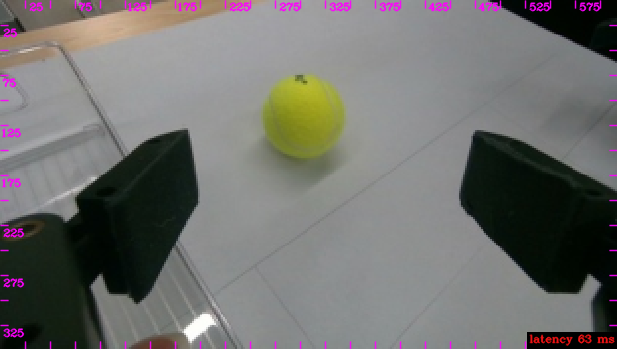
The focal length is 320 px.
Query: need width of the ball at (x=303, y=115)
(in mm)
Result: 62 millimeters
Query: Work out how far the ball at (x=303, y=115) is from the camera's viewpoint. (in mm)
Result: 226 millimeters
